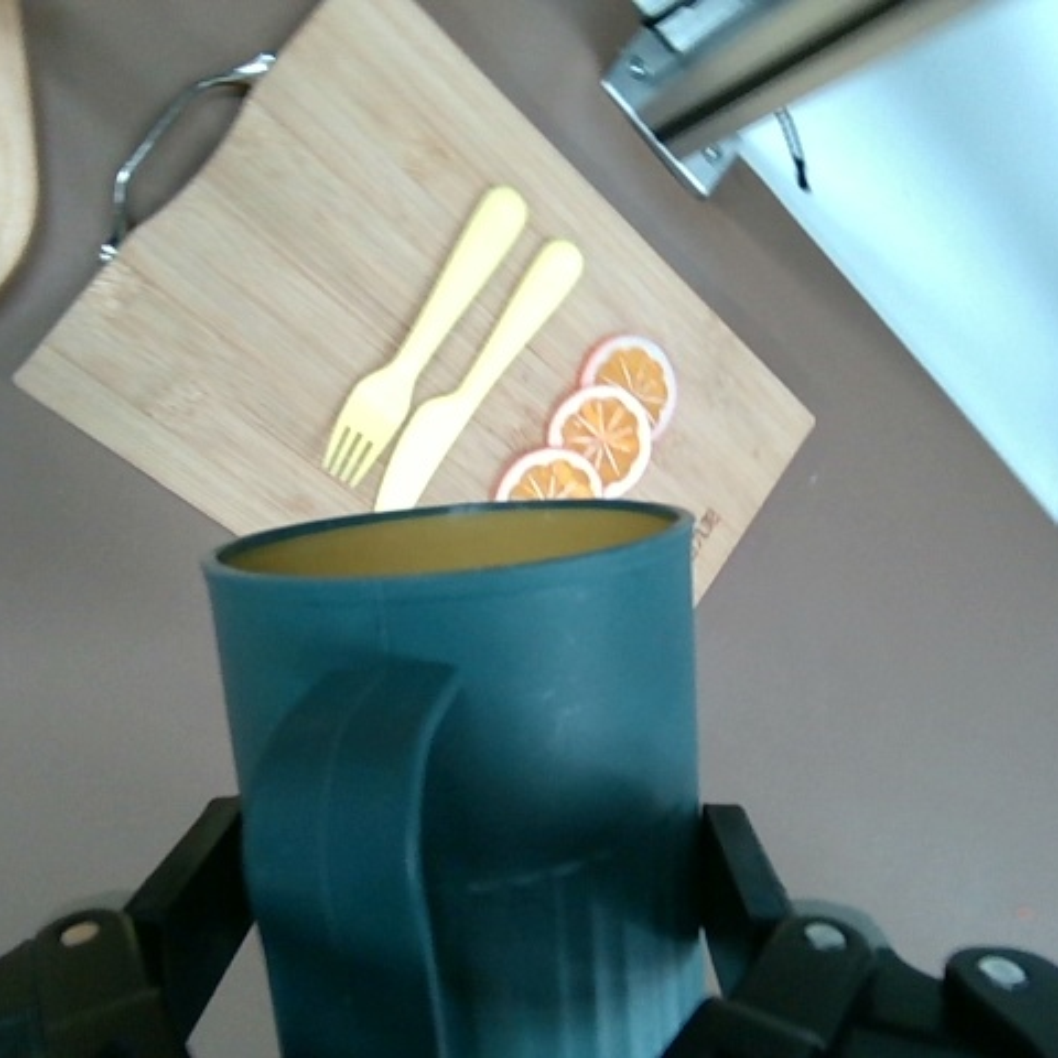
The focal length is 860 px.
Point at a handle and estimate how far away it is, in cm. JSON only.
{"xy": [497, 221], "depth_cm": 39.7}
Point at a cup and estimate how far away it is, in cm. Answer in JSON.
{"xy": [459, 682], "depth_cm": 10.9}
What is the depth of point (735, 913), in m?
0.125
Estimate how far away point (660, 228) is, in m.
0.454
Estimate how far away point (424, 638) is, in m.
0.109
